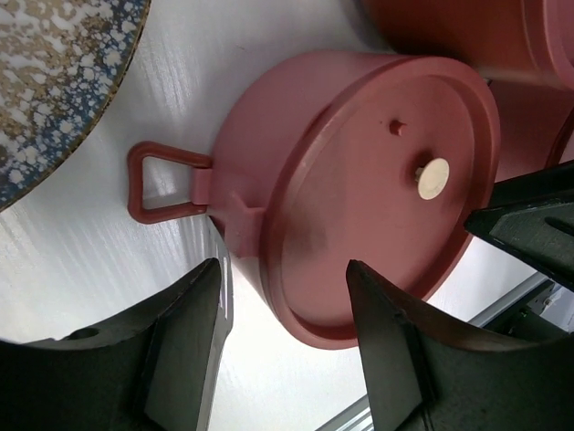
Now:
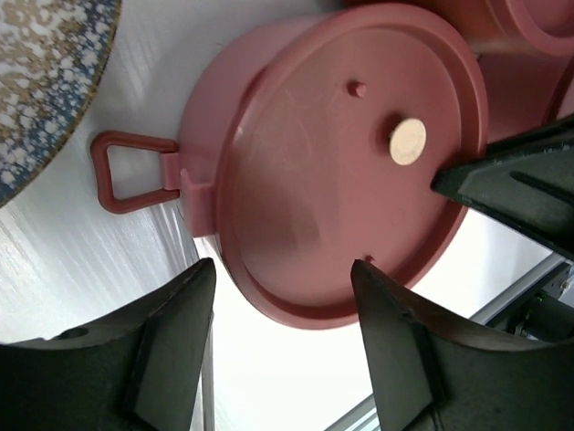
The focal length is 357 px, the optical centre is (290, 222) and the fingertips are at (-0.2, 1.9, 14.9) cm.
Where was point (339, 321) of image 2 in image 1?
[351, 339]
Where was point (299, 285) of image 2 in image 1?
[319, 306]
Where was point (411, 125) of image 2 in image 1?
[438, 164]
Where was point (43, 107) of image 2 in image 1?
[59, 105]
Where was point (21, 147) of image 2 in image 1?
[33, 146]
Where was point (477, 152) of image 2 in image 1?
[487, 188]
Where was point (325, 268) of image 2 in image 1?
[340, 288]
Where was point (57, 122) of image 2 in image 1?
[72, 122]
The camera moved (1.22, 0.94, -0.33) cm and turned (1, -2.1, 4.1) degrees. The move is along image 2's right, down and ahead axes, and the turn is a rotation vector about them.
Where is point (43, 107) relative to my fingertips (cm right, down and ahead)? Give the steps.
Same point in image 1: (59, 105)
Lens distortion: small
With the camera's turn undone = (59, 105) rotated by (-1, 2.1, -4.1) degrees = (71, 130)
Disparity in x = 71 - 43 = 28 px
Pixels from centre = 71 - 290 = -219 px
Depth = (focal length * move right - pixels from centre * move ahead) / disparity = (357 * 1.22 - (-219) * (-0.33)) / 28 = (435.54 - 72.27) / 28 = 363.27 / 28 = 13.0 cm
Right of the camera: about -9.1 cm
Down from the camera: about -4.3 cm
From the fingertips = (right, down, depth) - fingertips = (-9.1, -4.3, 13.0) - (-0.2, 1.9, 14.9) = (-8.9, -6.2, -1.9) cm
Would closing now pinch that exact spot? no
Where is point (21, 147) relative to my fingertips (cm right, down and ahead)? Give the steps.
Same point in image 1: (33, 146)
Lens distortion: small
With the camera's turn undone = (33, 146) rotated by (-1, 2.1, -4.1) degrees = (49, 172)
Disparity in x = 49 - 21 = 28 px
Pixels from centre = 49 - 290 = -241 px
Depth = (focal length * move right - pixels from centre * move ahead) / disparity = (357 * 1.22 - (-241) * (-0.33)) / 28 = (435.54 - 79.53) / 28 = 356.01 / 28 = 12.7 cm
Right of the camera = (x - centre x) * depth / focal length = (21 - 290) * 12.7 / 357 = -9.6 cm
Down from the camera = (y - centre y) * depth / focal length = (147 - 222) * 12.7 / 357 = -2.7 cm
From the fingertips = (right, down, depth) - fingertips = (-9.6, -2.7, 12.7) - (-0.2, 1.9, 14.9) = (-9.4, -4.6, -2.2) cm
Would closing now pinch that exact spot? no
